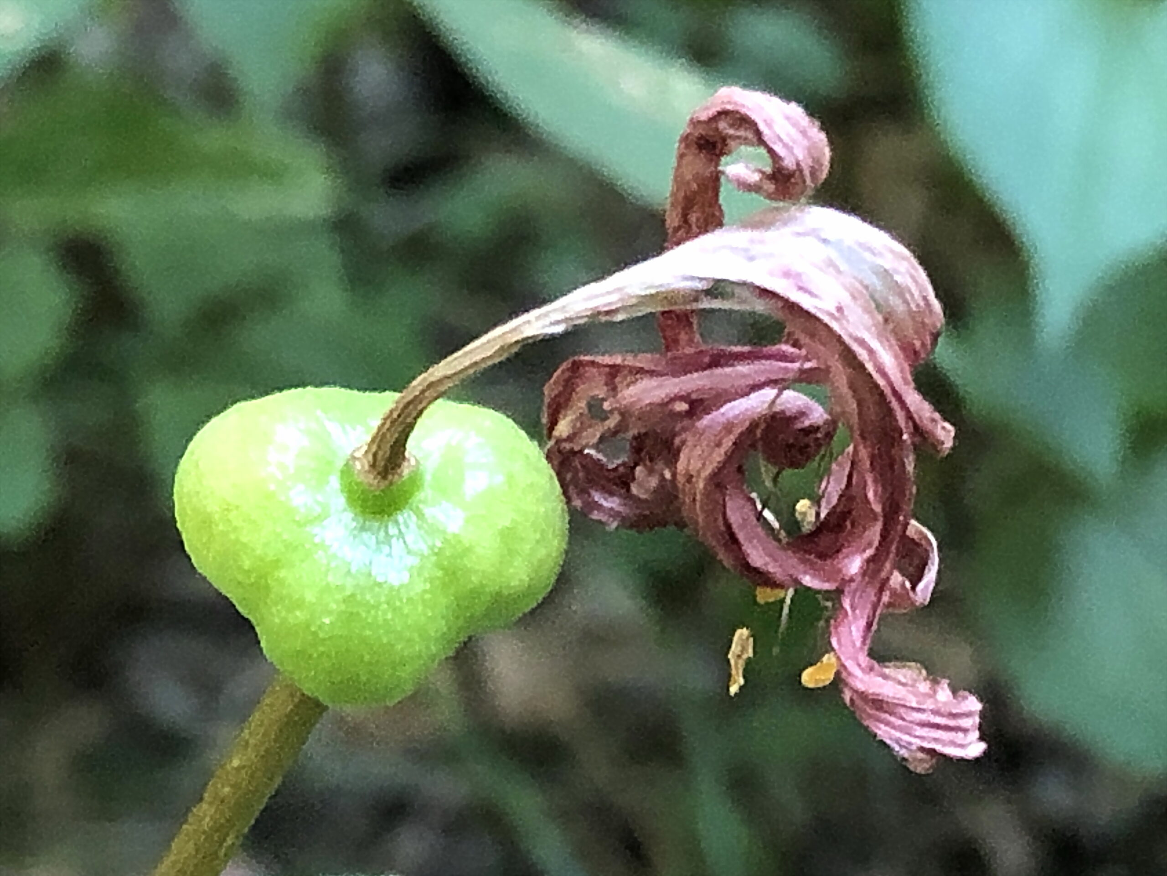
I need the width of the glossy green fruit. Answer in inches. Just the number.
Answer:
0.5
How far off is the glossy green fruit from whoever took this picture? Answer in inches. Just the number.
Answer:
3.1
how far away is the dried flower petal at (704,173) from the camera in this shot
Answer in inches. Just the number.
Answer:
3.2
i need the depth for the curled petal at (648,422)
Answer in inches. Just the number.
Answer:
3.2
